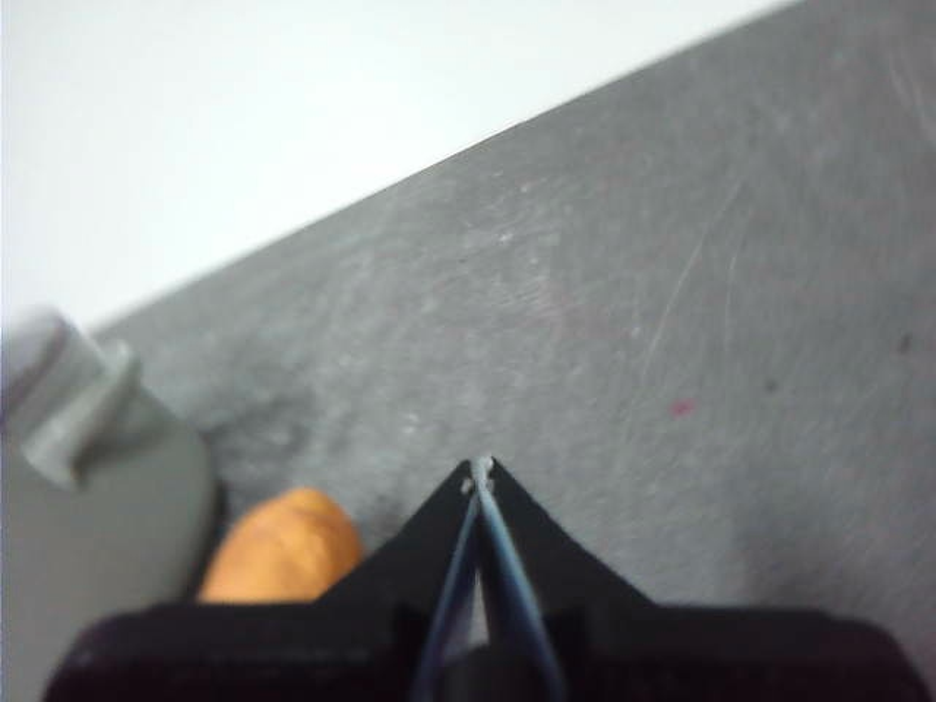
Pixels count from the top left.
<question>As seen from the camera, a string stretched from the gripper to the potato located at (285, 549) would run in which direction, right or left?</question>
<answer>left</answer>
<question>Within the frame, could more equal-width items be lined up side by side to the left of the potato located at (285, 549) than to its right?</question>
<answer>no</answer>
